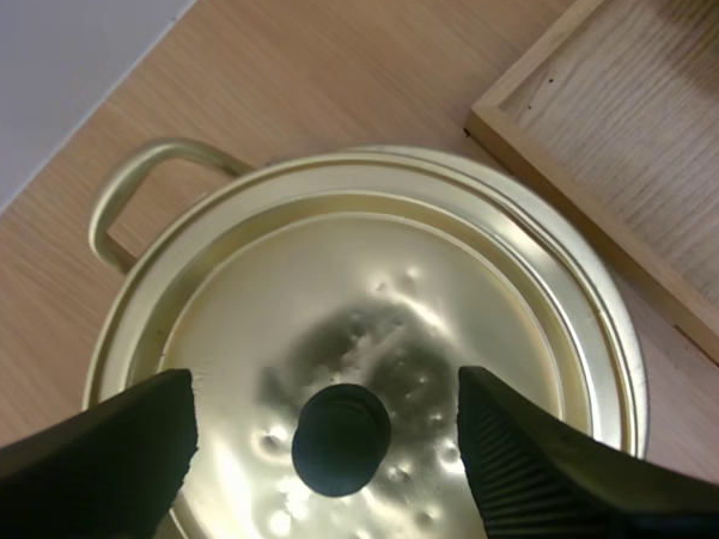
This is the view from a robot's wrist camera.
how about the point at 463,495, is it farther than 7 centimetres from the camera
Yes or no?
Yes
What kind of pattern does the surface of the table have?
Wood grain
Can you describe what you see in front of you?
A gold-coloured metal pot with its lid on sits on a wooden surface, and the lid has a dark knob near its middle. Two dark gripper fingers reach in from the bottom on either side of the knob. Part of a wooden tray or box is at the upper right, and a pale grey area fills the upper left corner.
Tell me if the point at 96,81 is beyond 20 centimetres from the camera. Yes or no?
Yes
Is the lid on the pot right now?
Yes, the lid is on the pot.
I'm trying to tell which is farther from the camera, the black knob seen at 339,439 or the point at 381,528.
point at 381,528
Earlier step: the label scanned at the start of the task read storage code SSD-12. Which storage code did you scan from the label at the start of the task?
SSD-12
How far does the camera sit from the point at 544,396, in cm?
14.4
